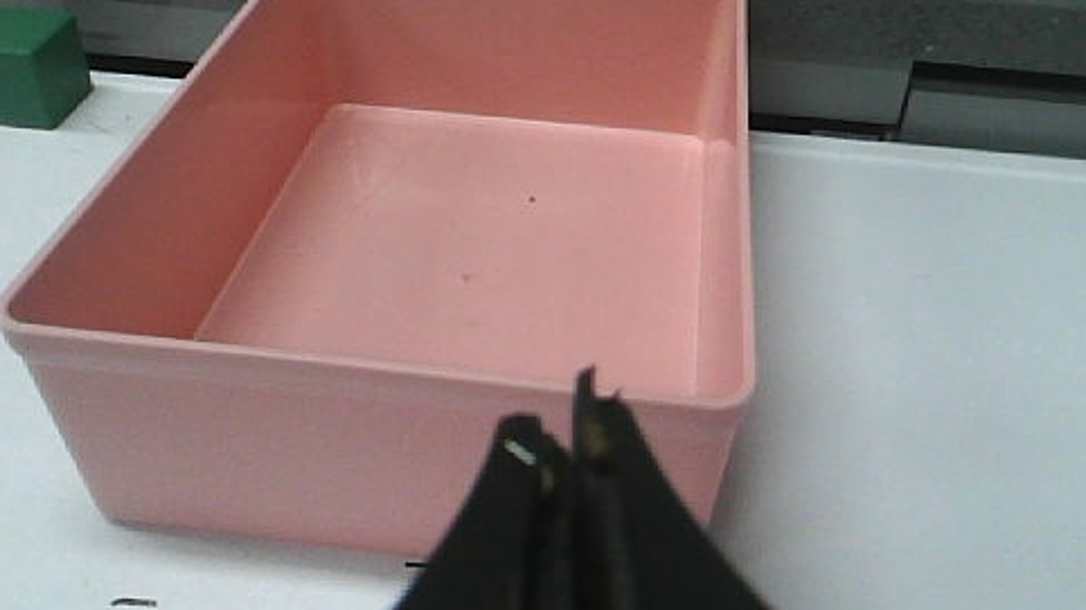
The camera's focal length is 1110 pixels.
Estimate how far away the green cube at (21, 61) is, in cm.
63.3
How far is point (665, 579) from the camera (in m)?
0.080
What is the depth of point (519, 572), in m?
0.082
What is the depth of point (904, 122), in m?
0.641
